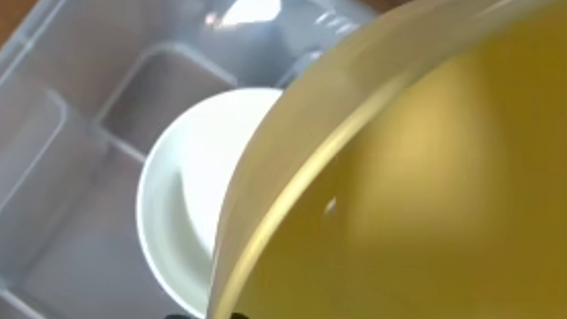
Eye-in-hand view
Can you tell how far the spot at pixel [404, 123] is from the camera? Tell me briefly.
From the lens, the spot at pixel [404, 123] is about 15.6 cm away.
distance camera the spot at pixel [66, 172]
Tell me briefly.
The camera is separated from the spot at pixel [66, 172] by 36.4 cm.
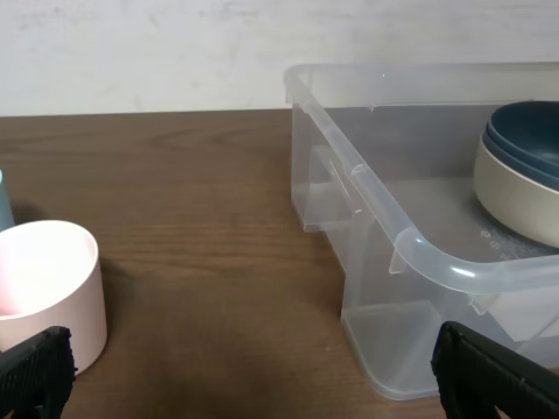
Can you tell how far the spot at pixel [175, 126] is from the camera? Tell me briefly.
From the lens, the spot at pixel [175, 126] is about 53.5 cm away.
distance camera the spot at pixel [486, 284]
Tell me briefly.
The camera is separated from the spot at pixel [486, 284] by 15.8 cm.
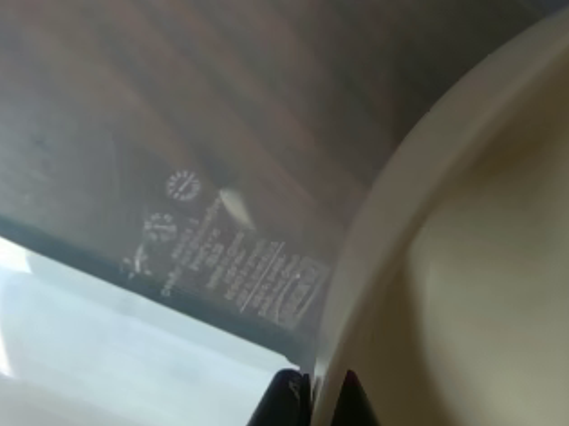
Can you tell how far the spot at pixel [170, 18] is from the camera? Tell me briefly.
From the lens, the spot at pixel [170, 18] is about 17.1 cm away.
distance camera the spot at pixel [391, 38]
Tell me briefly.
The camera is separated from the spot at pixel [391, 38] by 18.3 cm.
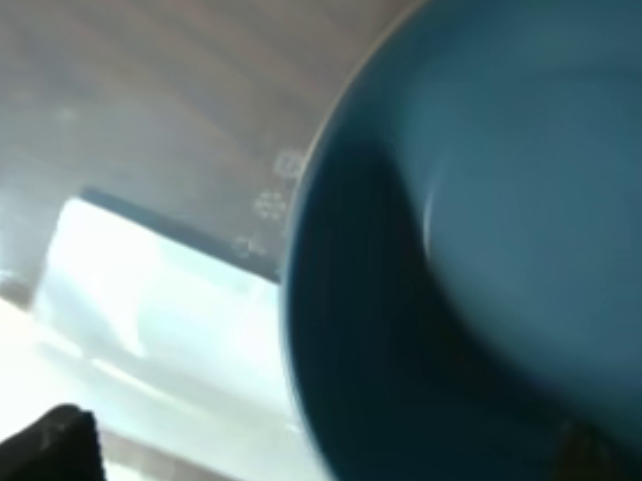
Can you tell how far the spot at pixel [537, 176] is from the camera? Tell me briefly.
From the lens, the spot at pixel [537, 176] is about 20.8 cm away.
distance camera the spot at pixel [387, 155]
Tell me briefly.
The camera is separated from the spot at pixel [387, 155] by 19.2 cm.
